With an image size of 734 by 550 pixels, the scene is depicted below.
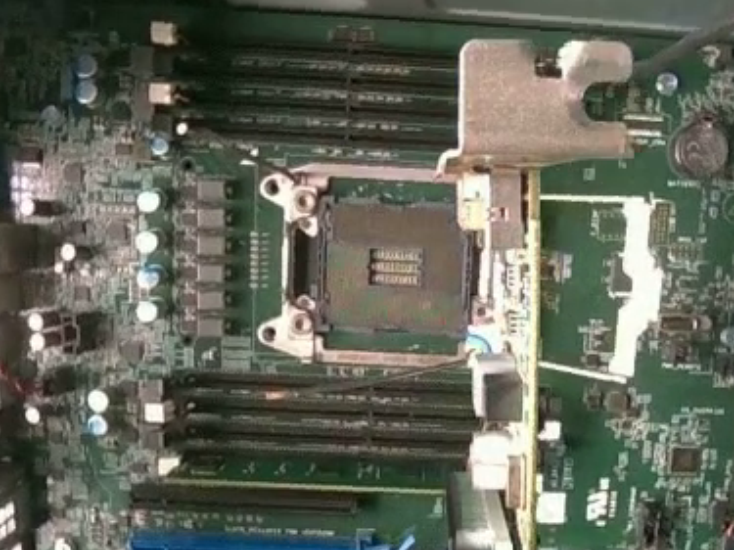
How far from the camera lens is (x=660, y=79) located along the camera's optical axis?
0.29 meters

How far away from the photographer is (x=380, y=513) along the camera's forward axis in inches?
12.09

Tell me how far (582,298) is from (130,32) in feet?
0.64

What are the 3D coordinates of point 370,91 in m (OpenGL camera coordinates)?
(0.002, 0.068, -0.294)

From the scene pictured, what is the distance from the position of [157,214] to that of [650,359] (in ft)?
0.65

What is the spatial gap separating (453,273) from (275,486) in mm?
111

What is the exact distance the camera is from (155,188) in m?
0.30

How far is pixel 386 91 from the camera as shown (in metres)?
0.29

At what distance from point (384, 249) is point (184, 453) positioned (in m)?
0.11

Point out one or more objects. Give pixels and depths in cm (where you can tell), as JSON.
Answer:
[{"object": "gpu", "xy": [545, 102]}, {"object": "motherboard", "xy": [114, 361], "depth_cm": 31.0}]

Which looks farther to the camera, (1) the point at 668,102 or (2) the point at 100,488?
(2) the point at 100,488

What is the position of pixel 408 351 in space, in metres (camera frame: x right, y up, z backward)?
(0.016, -0.030, -0.301)

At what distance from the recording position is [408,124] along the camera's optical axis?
0.29 meters

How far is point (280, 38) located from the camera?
0.30m

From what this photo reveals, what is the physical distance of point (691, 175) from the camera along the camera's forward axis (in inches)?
11.23

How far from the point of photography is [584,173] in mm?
293

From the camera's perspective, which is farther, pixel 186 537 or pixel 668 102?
pixel 186 537
